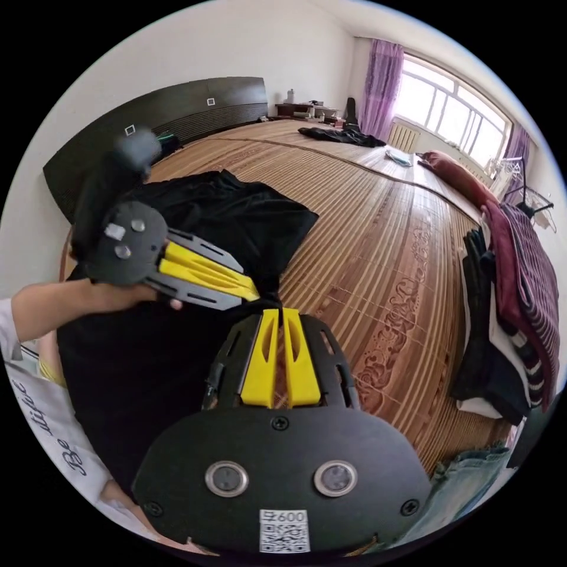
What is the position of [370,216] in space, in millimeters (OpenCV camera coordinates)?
(238, -207, 400)

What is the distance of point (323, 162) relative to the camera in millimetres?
596

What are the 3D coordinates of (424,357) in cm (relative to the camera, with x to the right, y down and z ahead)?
(22.9, 10.7, 20.0)

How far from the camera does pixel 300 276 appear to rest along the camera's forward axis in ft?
1.017

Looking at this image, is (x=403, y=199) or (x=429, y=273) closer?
(x=429, y=273)

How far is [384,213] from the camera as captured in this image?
40.8 cm

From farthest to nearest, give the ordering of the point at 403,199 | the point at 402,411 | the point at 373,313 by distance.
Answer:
the point at 403,199, the point at 373,313, the point at 402,411

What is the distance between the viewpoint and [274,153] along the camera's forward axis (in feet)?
2.135

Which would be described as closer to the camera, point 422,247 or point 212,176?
point 422,247

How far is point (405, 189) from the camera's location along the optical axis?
0.488m

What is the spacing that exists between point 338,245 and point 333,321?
0.174 meters

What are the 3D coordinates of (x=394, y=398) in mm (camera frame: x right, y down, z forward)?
(159, 154, 177)

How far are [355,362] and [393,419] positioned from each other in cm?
10.7

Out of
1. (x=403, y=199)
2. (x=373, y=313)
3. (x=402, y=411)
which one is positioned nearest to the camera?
(x=402, y=411)

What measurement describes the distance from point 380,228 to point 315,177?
317 millimetres

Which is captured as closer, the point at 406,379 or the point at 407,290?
the point at 406,379

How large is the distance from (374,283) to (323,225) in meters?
0.188

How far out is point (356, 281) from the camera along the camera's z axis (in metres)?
0.297

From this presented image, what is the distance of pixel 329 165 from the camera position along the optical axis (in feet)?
1.912

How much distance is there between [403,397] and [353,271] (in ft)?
0.784

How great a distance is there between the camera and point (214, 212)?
16.04 inches

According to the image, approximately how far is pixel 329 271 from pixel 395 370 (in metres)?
0.209

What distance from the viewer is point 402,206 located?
1.379 ft
